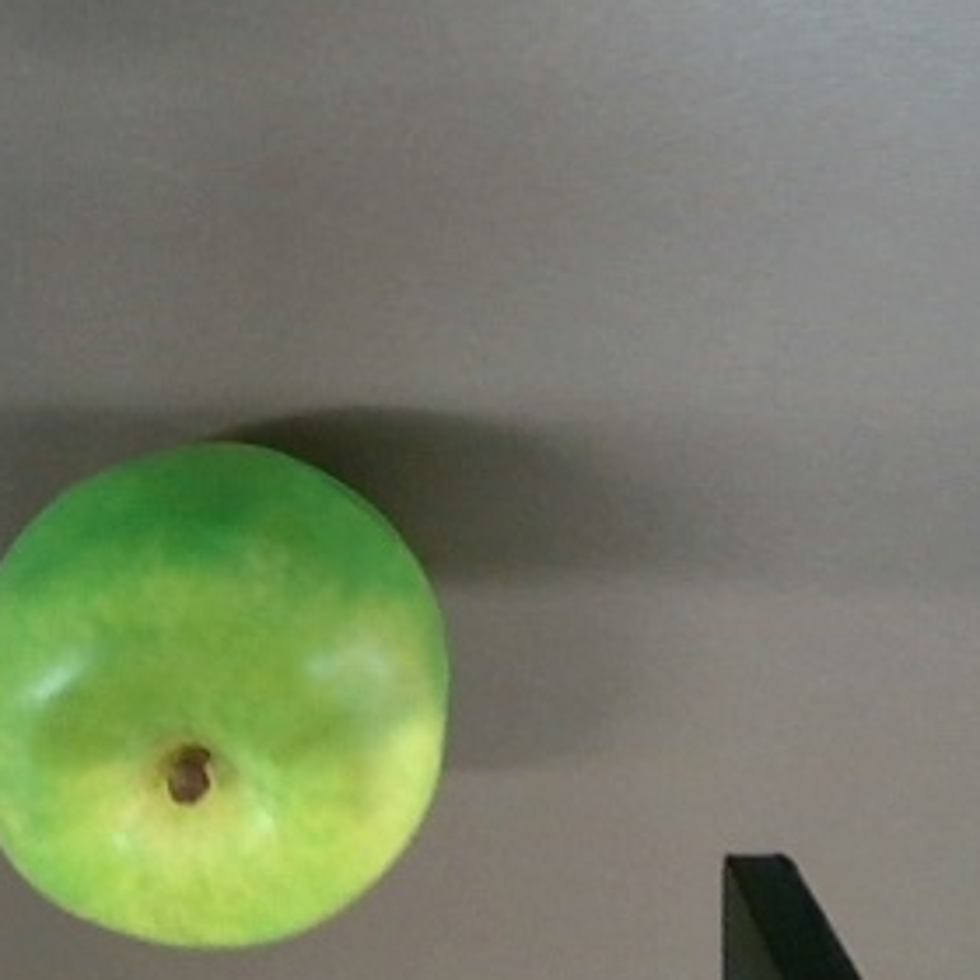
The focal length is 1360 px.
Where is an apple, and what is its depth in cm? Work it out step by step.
Location: (201, 663)
Endpoints: (201, 446), (201, 946)
Size in pixels = 946 − 446 = 500 px
Physical size ≈ 8.0 cm
Distance = focal length × physical size / size in pixels = 1360 × 8.0 / 500 = 21.8 cm
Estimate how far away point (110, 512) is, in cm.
21.3
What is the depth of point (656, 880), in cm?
28.4
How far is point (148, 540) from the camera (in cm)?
20.6
